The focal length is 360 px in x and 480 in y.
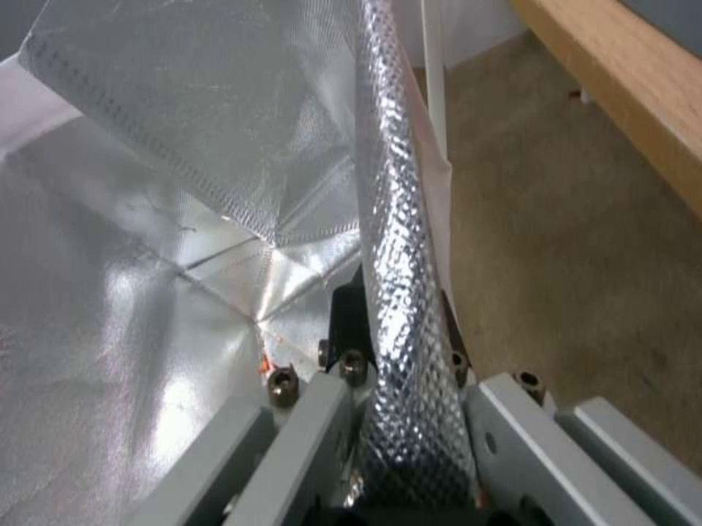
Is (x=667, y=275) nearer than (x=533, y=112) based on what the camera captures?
Yes

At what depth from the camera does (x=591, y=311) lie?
83.9 centimetres

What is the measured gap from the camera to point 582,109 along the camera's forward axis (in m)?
1.132

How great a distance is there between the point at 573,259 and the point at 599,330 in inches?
6.27

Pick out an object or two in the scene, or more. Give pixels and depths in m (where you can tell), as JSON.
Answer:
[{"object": "food delivery bag", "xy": [183, 183]}, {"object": "light-wood table", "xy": [636, 109], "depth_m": 0.178}]

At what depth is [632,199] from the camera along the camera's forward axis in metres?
0.935

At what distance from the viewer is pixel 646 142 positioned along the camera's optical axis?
6.98 inches

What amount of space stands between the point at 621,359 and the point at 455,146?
71.2 centimetres

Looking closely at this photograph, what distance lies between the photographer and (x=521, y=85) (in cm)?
127.9

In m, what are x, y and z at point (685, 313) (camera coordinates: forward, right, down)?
(0.773, 0.727, 0.078)

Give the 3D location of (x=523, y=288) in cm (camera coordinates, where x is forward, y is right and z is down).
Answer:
(92.3, 44.2, 4.7)

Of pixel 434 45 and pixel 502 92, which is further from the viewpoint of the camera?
pixel 502 92

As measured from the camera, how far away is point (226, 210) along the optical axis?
10.33 inches

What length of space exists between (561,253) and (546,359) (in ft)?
0.798

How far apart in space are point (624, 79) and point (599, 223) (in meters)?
0.908

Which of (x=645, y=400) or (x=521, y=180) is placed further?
(x=521, y=180)

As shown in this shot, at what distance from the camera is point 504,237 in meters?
1.017

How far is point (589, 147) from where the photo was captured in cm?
105.5
